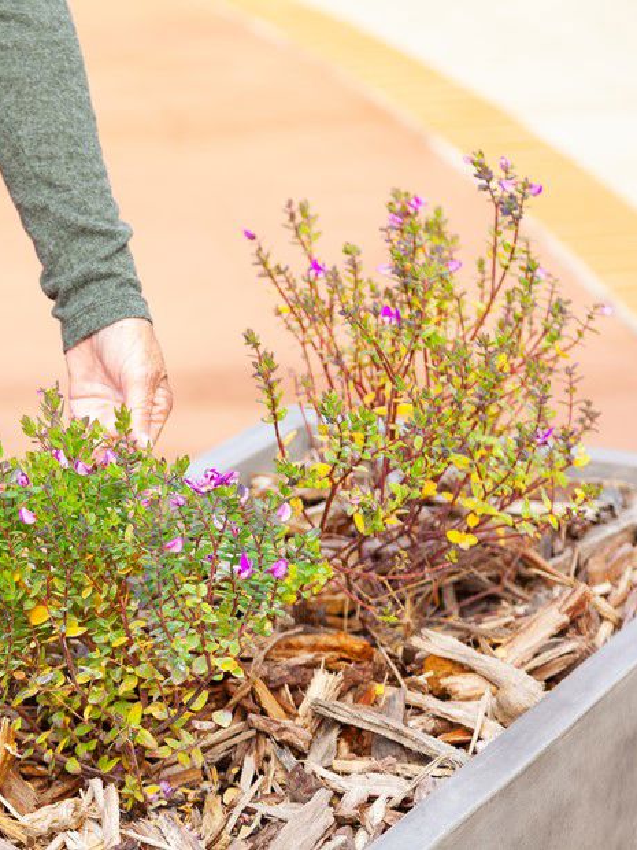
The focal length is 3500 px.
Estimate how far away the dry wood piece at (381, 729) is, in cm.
260.9
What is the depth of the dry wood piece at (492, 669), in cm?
266.8
